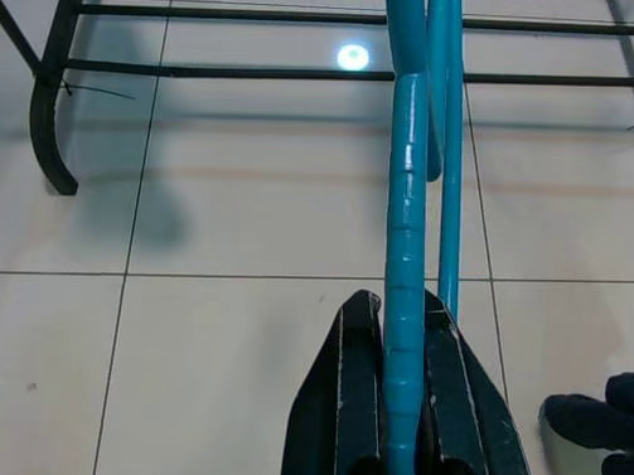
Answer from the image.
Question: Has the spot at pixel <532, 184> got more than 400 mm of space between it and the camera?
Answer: Yes.

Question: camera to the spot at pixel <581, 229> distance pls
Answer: 830 mm.

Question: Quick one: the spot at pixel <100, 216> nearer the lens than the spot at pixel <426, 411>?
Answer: No.

